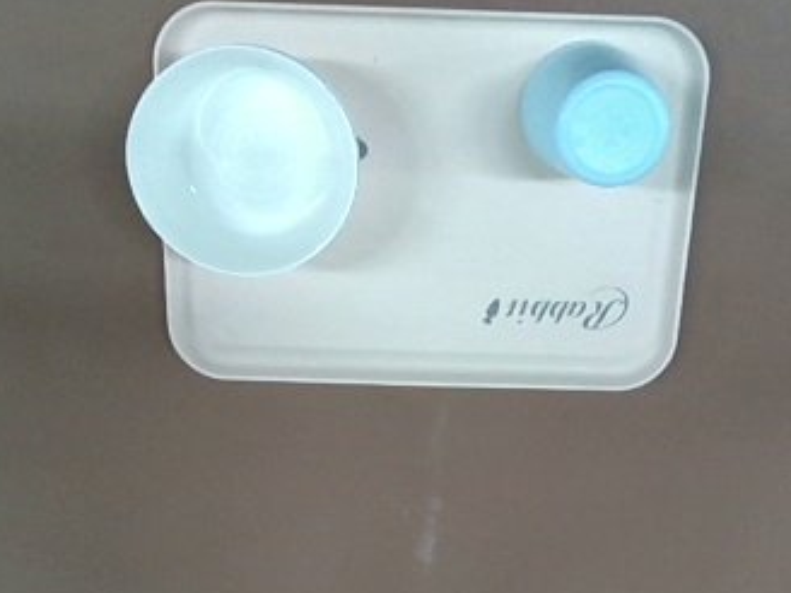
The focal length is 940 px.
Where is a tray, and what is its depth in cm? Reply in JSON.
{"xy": [478, 266], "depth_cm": 55.7}
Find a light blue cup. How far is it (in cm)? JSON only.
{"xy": [592, 114], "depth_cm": 44.4}
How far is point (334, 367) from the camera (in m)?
0.576
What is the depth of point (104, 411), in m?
0.587
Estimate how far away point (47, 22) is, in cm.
51.3
